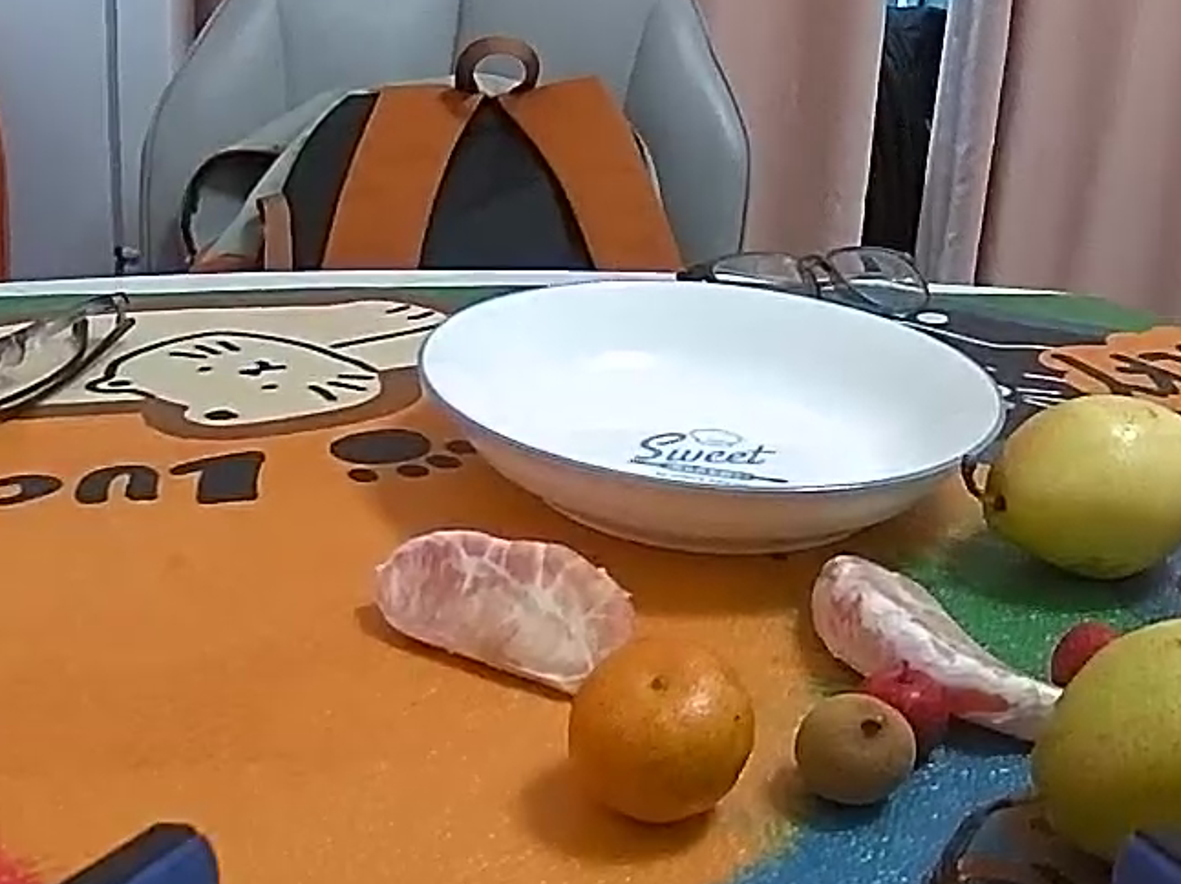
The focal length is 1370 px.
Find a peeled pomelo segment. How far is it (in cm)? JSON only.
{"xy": [527, 607], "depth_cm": 36.5}
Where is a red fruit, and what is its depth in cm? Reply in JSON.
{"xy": [904, 691], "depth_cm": 33.5}
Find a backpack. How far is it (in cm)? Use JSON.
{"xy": [457, 170], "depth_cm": 94.9}
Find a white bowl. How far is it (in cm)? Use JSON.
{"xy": [710, 419], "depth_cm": 52.0}
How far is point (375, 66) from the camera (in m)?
1.035
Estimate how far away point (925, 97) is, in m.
1.918
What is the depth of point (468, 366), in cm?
49.0
